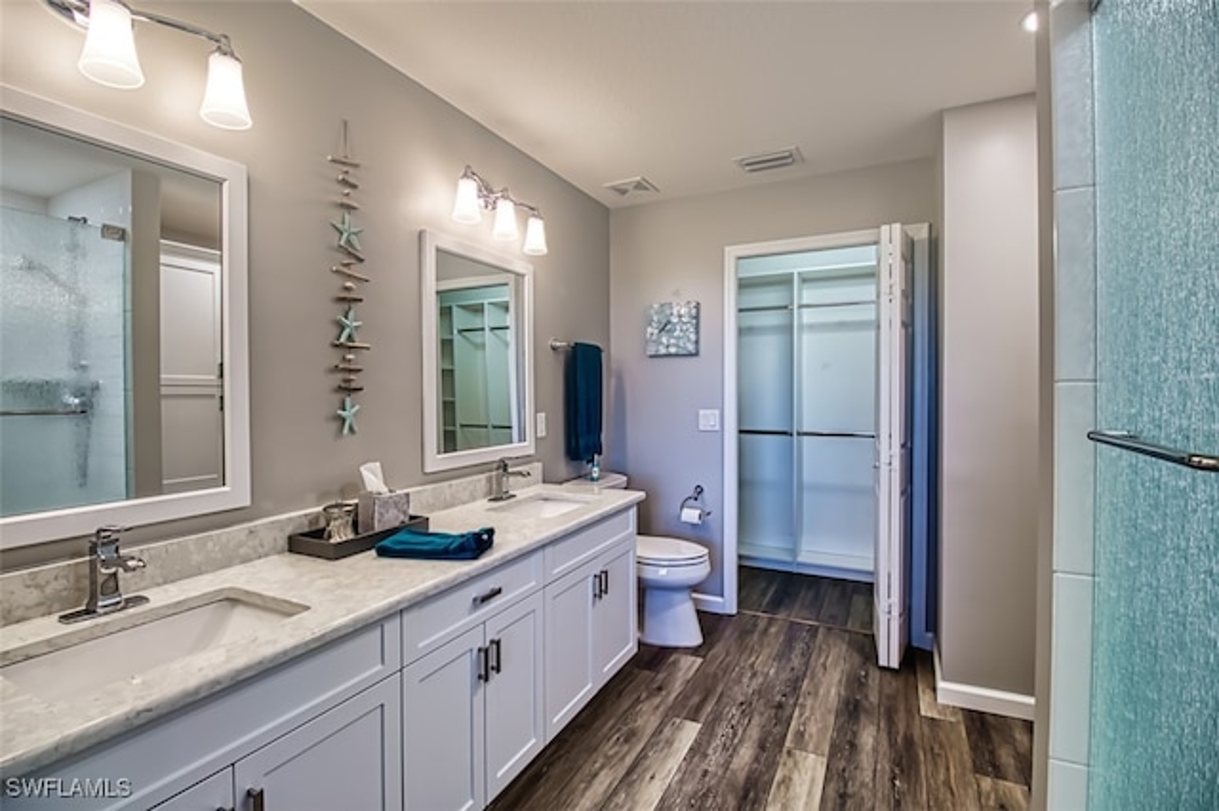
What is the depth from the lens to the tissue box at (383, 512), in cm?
172.3
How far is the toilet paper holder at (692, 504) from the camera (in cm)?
334.2
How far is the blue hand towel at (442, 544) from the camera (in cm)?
156.6
